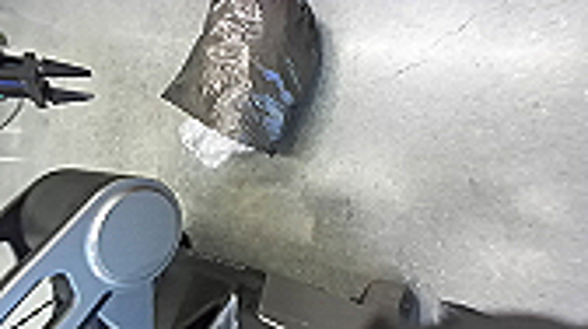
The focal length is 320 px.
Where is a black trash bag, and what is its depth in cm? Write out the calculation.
Location: (243, 85)
Edge pixels: (200, 35), (308, 91)
Apparent span = √((308 − 200)² + (91 − 35)²) = 122 px
Physical span ≈ 23.1 cm
Distance = focal length × physical span ÷ apparent span = 320 × 23.1 ÷ 122 = 60.6 cm
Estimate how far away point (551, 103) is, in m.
0.469
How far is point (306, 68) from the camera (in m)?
0.614
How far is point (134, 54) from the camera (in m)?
1.063
